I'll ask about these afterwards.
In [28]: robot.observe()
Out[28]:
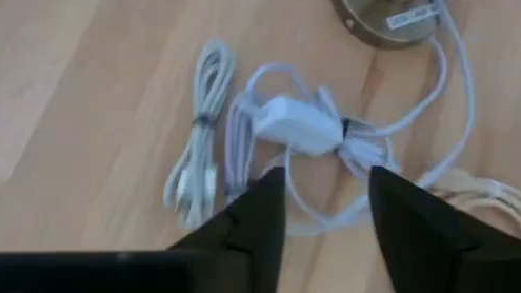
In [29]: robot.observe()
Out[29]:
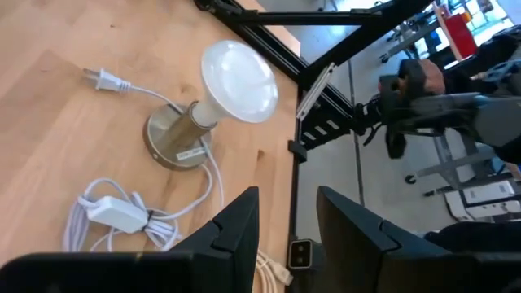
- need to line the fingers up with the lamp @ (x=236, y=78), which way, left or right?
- left
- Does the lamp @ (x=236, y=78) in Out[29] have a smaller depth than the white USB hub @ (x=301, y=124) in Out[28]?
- no
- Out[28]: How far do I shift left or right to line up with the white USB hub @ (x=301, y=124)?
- left by 6mm
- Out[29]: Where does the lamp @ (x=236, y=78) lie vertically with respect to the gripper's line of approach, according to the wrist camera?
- up by 33mm
